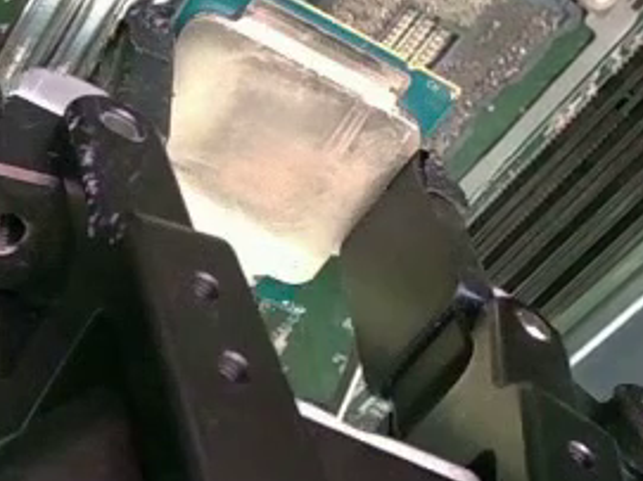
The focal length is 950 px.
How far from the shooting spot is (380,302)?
0.144 metres

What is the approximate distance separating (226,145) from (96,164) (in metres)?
0.049

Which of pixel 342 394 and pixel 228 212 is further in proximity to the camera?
pixel 342 394

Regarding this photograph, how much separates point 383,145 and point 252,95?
0.074 ft

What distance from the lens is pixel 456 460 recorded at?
10.6 cm

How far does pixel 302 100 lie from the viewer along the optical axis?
0.144 meters

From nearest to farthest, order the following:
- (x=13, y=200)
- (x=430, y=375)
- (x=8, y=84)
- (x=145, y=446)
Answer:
1. (x=145, y=446)
2. (x=13, y=200)
3. (x=430, y=375)
4. (x=8, y=84)

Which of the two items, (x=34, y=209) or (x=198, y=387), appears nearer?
(x=198, y=387)

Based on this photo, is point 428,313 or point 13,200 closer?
point 13,200

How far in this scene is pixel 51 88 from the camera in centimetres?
12.0

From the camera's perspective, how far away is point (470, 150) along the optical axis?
0.227m

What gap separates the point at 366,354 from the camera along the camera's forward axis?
0.141m

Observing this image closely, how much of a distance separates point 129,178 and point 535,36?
134mm

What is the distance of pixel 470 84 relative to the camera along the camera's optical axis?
0.709 feet

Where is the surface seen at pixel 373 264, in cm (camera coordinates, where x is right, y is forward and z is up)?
(0.8, 15.1, -0.4)

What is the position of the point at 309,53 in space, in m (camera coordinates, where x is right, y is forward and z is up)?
(-0.002, 0.141, 0.028)

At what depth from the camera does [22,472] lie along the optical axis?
0.219 feet

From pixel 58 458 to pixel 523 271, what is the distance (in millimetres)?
195

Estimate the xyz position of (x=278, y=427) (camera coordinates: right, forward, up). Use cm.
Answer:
(-0.3, 7.5, -1.5)

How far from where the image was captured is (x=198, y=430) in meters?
0.070

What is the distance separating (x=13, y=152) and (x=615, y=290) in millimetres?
190

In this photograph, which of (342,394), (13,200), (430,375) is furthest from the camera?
(342,394)

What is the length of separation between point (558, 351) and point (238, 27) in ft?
0.206
